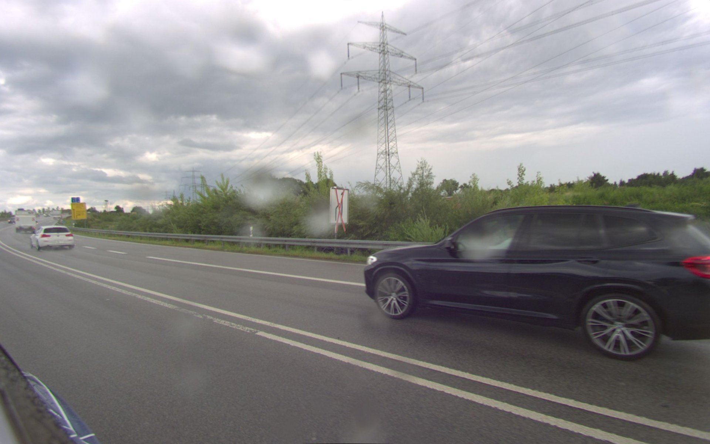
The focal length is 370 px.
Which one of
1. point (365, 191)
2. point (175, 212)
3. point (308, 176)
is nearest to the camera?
point (365, 191)

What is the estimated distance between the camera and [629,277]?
3.83m

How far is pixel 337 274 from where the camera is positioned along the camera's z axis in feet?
35.8

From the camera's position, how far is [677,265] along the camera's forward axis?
359 cm

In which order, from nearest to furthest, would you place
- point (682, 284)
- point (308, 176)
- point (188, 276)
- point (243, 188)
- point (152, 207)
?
point (682, 284) < point (188, 276) < point (308, 176) < point (243, 188) < point (152, 207)

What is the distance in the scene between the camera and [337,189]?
19.0 meters

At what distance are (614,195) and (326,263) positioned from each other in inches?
1219

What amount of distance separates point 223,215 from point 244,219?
9.21 feet

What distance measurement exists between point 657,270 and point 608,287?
45cm

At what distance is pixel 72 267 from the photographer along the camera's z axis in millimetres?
13319

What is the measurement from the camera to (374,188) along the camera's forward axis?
1750 cm

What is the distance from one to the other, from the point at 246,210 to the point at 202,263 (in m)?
15.2

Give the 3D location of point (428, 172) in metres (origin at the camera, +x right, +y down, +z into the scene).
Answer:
(3.80, -2.27, 17.68)

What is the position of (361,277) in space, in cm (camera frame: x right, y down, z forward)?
(35, 157, 1056)

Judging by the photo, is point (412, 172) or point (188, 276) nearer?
point (188, 276)

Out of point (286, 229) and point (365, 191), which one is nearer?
point (365, 191)

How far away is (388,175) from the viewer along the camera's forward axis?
17279 millimetres

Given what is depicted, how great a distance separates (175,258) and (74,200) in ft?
203

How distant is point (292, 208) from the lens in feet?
80.5

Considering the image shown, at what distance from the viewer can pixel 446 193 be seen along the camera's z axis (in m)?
19.6

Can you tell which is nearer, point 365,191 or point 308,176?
point 365,191

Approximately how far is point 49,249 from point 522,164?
25248mm

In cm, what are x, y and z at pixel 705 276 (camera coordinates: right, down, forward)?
(347, 53, 359)
